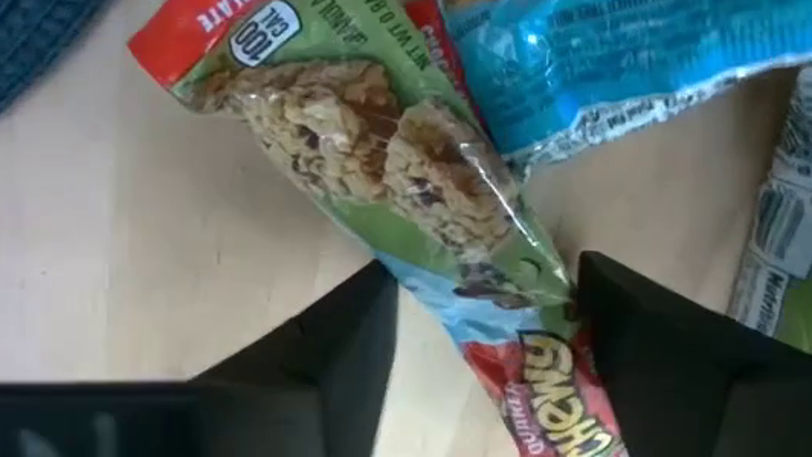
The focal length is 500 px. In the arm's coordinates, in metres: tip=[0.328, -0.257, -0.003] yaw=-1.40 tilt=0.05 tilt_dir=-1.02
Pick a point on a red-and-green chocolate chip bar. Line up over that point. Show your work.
Red-and-green chocolate chip bar: at (379, 136)
Where the gripper would land: (500, 279)
Offset right in the picture ≈ -0.023 m
Offset up in the picture ≈ 0.036 m
Picture right, in the arm's axes = (cos(yaw), sin(yaw)) = (cos(-1.40), sin(-1.40)) = (0.170, -0.985)
Picture up, in the arm's axes = (-sin(yaw), cos(yaw)) = (0.985, 0.170)
Move = offset right × picture right + offset up × picture up = -0.023 × (0.170, -0.985) + 0.036 × (0.985, 0.170) = (0.032, 0.029) m
New position = tip + move = (0.328, -0.257) + (0.032, 0.029) = (0.360, -0.228) m
Length of the move = √(0.032² + 0.029²) = 0.043 m
Lined up before moving (within 0.02 m)? 0.043 ≥ 0.02, so no
